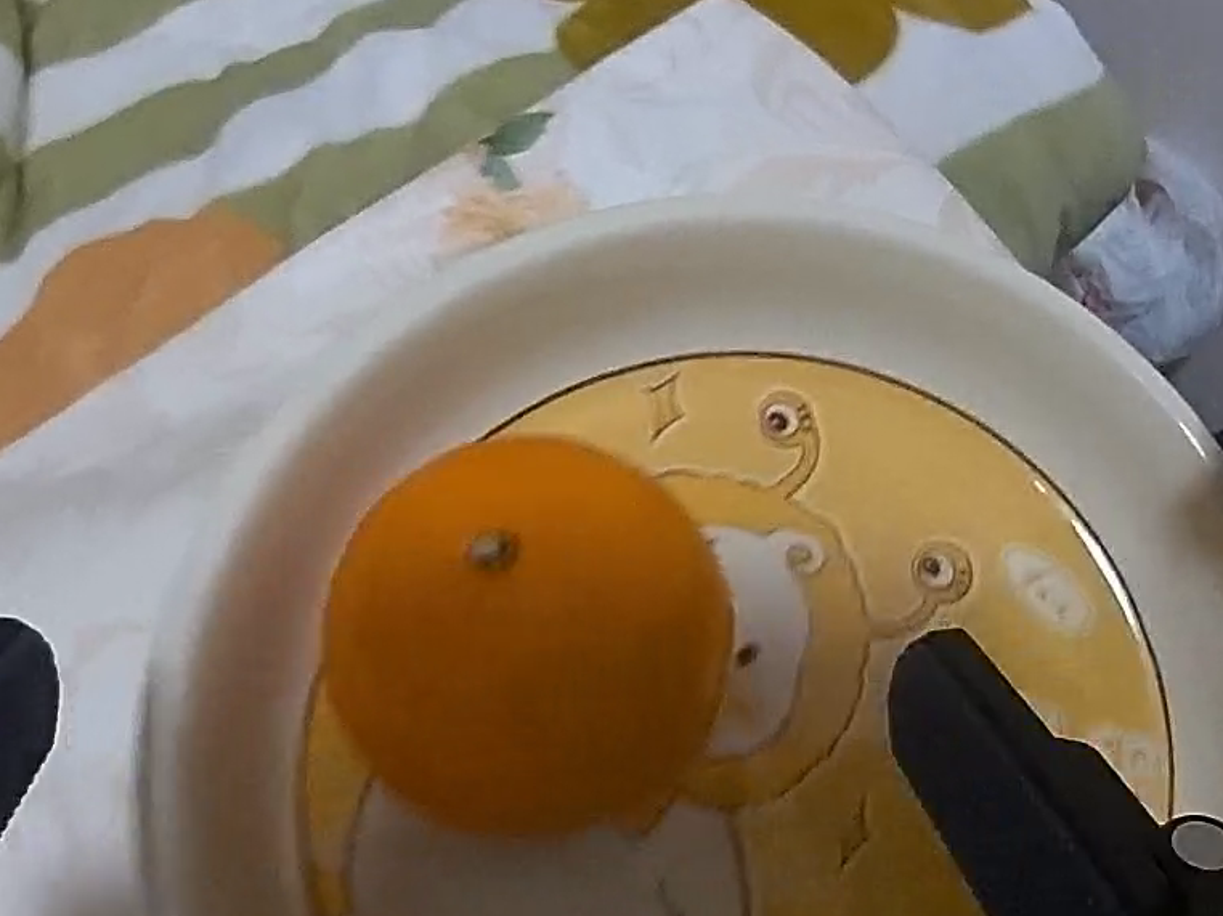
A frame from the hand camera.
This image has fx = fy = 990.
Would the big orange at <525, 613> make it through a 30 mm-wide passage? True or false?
False
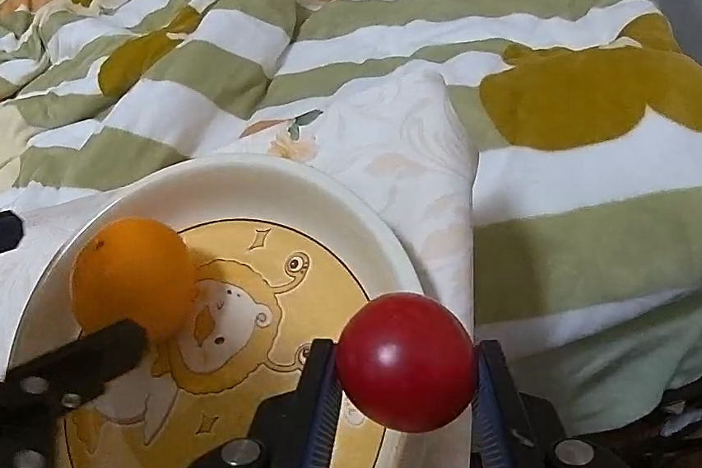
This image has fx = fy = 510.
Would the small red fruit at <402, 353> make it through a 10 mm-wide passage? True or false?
False
